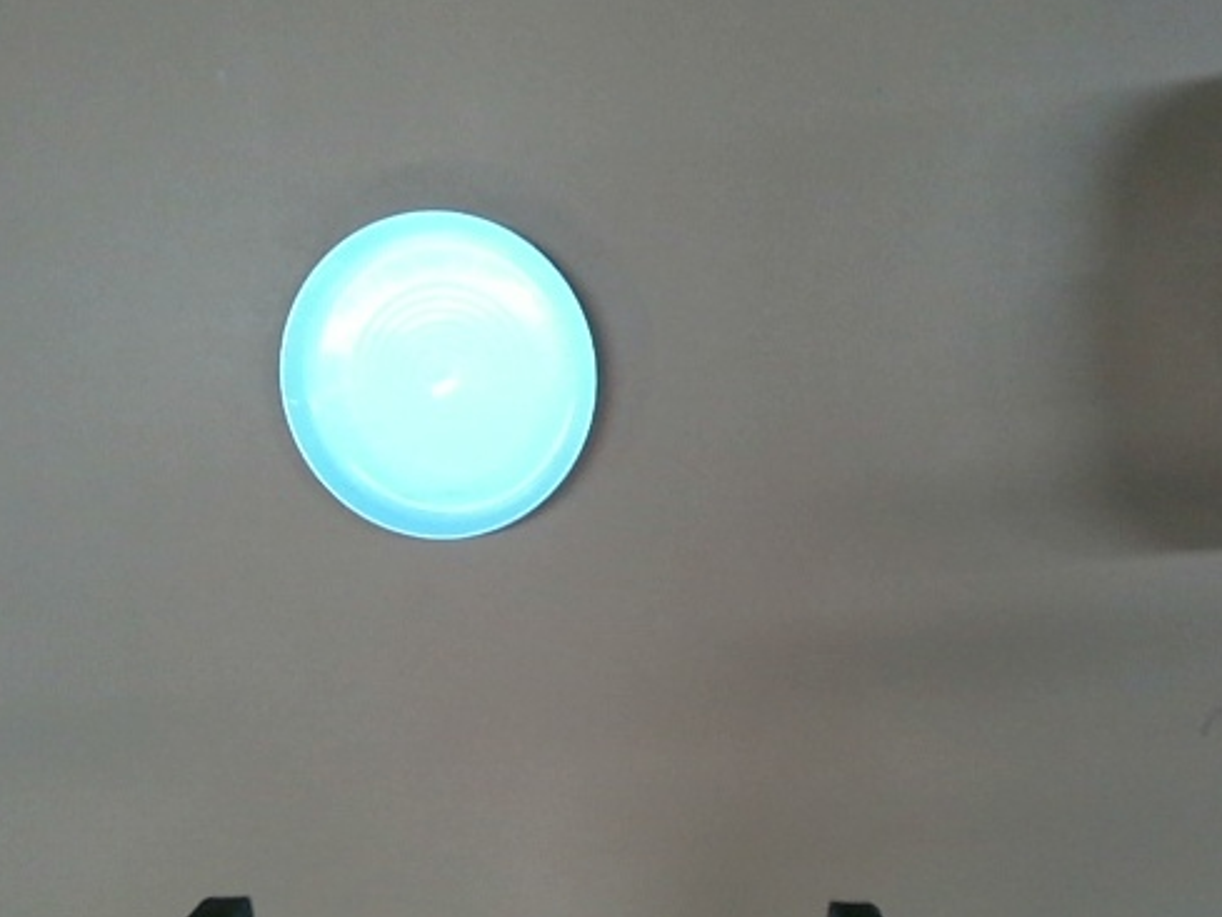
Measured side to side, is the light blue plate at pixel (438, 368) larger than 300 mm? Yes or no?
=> no
